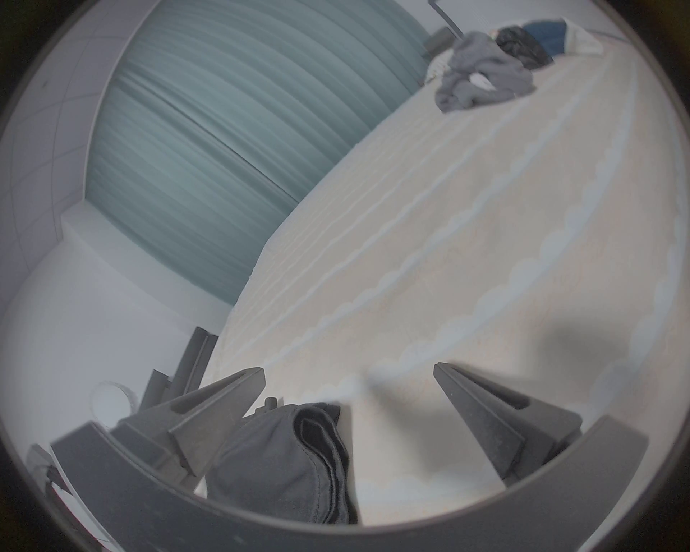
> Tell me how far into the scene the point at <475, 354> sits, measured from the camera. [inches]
Roughly 3.4 in.
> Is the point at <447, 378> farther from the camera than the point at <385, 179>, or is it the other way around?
Looks like the point at <385, 179>.
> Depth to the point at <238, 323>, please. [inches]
Roughly 21.9 in from the viewpoint.
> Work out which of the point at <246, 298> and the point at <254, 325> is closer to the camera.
The point at <254, 325>.
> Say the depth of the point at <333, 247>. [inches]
Approximately 12.1 in.
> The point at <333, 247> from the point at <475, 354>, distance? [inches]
Roughly 10.1 in in a straight line.
